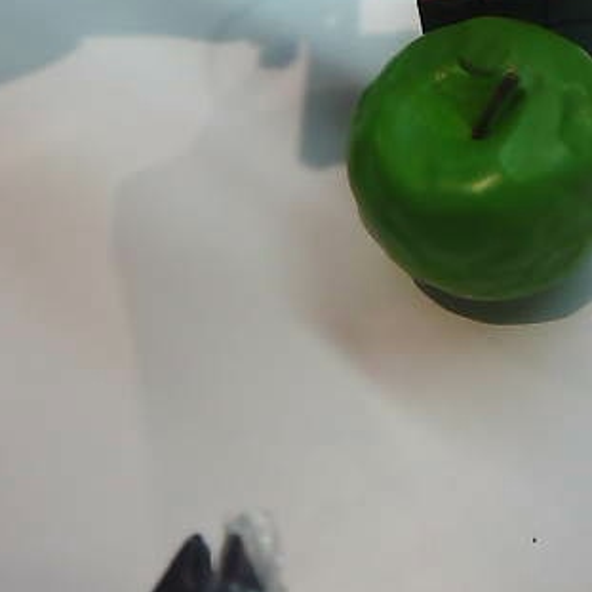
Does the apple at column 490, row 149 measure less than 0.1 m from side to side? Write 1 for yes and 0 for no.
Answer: 1
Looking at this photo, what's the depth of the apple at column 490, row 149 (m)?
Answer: The camera is 0.225 m from the apple at column 490, row 149.
